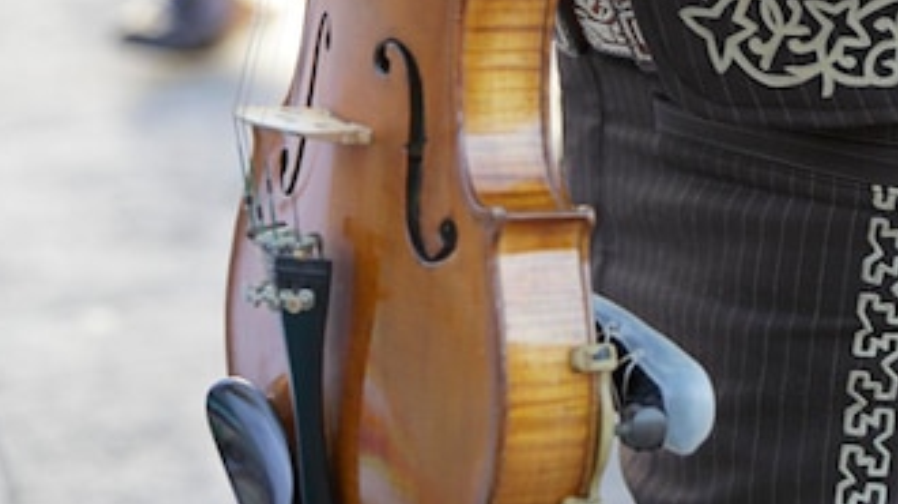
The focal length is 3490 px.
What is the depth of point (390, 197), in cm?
107.8
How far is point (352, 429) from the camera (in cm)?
108.3
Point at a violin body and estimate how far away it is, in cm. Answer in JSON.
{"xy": [442, 107], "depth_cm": 106.4}
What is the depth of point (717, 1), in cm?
112.6
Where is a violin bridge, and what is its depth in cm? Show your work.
Pixel: (308, 123)
Edge pixels: (238, 113), (371, 137)
Apparent size = √((371 - 238)² + (137 - 113)²) = 135 px
Real size ≈ 4.3 cm
Distance = focal length × real size / apparent size = 3490 × 4.3 / 135 = 111.2 cm
